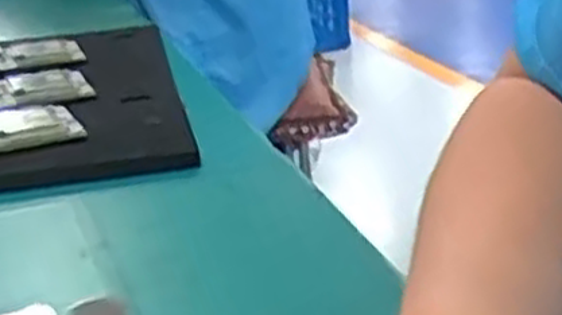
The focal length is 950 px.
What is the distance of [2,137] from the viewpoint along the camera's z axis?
22.05 inches

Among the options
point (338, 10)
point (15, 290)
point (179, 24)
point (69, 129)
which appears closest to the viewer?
point (15, 290)

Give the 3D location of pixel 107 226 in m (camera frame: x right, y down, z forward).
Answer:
(-0.087, 0.035, 0.475)

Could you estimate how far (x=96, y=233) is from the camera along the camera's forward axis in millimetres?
468

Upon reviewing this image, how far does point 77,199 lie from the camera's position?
0.506m

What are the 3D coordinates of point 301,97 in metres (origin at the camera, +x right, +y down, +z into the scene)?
(0.028, -0.084, 1.340)

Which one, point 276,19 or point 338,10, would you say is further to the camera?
point 338,10

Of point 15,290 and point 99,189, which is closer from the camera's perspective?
point 15,290

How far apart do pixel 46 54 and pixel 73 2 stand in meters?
0.399

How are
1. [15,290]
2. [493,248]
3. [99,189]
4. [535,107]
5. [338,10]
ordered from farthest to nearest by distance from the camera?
[338,10], [99,189], [15,290], [535,107], [493,248]

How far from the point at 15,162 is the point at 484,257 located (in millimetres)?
319

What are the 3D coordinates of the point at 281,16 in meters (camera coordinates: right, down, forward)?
(0.000, -0.194, 1.319)

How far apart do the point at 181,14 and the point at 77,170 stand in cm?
65.7

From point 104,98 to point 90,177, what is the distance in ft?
0.407

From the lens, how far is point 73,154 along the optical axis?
545 millimetres

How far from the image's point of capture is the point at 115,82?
67.9cm

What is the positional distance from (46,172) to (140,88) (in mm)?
148

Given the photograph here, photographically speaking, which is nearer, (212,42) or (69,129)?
(69,129)

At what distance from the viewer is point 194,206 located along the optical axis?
48.8 centimetres

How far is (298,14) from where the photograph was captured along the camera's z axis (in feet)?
4.462

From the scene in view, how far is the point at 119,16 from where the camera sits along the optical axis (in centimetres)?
89.9

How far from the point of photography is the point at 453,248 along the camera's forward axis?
31.4 cm

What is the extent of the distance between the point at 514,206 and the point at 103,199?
0.261 m
